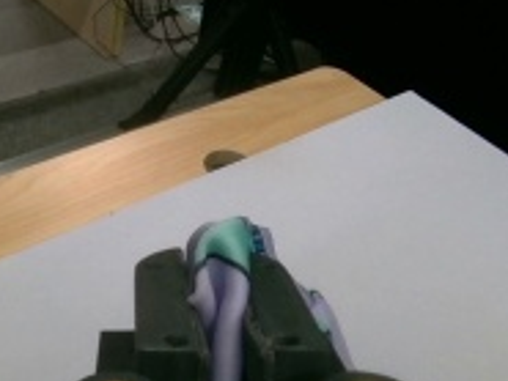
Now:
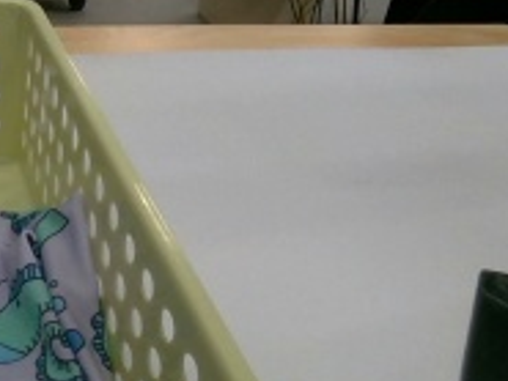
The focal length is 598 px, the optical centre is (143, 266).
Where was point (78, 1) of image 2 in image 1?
out of view
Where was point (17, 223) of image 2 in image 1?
out of view
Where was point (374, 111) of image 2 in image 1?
hidden
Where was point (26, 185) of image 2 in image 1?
out of view
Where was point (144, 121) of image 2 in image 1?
out of view
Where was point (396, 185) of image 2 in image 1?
out of view
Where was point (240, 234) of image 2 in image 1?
out of view
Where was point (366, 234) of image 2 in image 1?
out of view
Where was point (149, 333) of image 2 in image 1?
out of view
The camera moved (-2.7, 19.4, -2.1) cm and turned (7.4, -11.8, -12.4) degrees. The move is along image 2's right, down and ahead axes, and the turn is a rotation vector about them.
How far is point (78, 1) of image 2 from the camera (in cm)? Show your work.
Same point in image 1: out of view, so can't triangulate
Depth by eye ~ 198.0 cm
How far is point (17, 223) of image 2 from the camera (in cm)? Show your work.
Same point in image 1: out of view, so can't triangulate
Depth by eye ~ 25.7 cm
